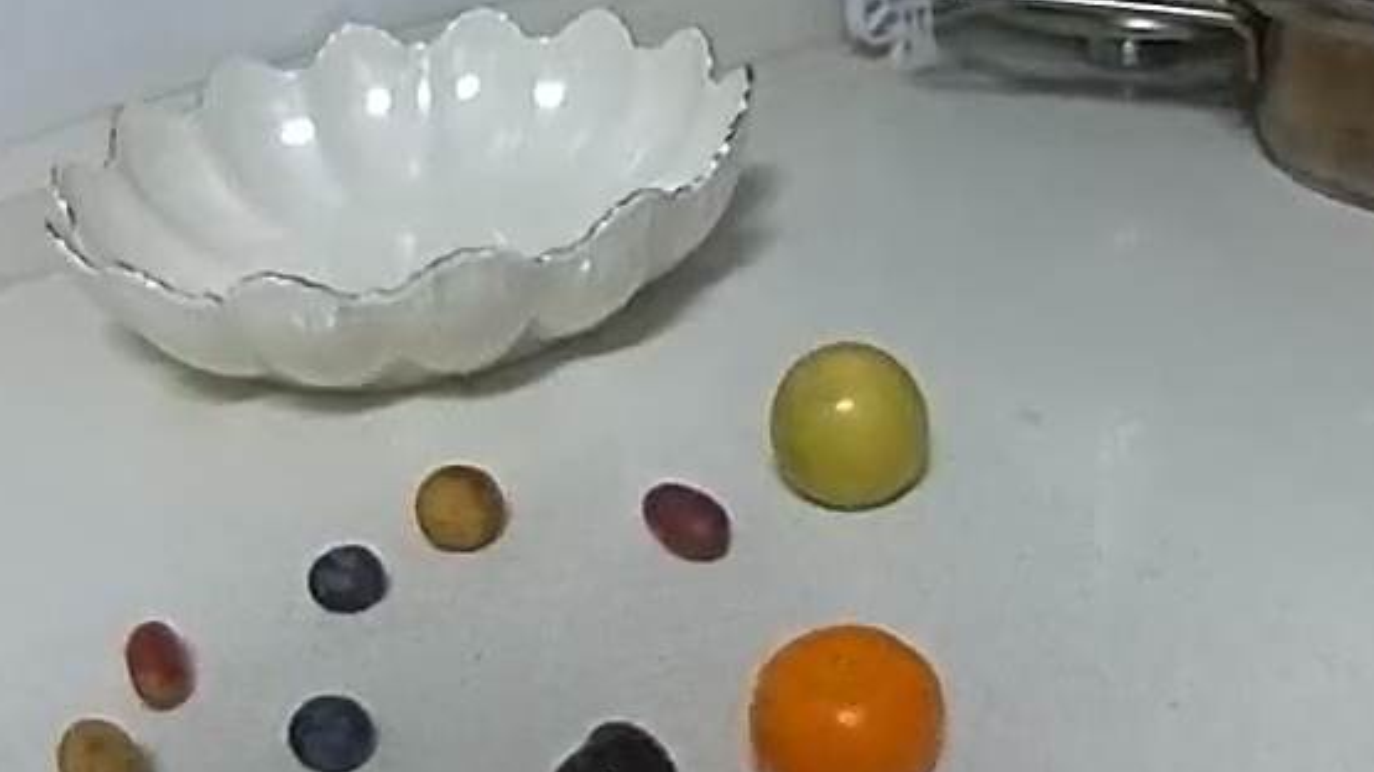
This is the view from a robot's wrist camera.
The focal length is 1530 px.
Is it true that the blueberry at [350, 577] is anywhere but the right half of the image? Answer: yes
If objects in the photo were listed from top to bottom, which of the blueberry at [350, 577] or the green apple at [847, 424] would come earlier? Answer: the green apple
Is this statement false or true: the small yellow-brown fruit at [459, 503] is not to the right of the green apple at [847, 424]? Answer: true
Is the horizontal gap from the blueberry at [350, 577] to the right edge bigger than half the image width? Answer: yes
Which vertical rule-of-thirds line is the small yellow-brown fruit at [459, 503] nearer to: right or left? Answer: left
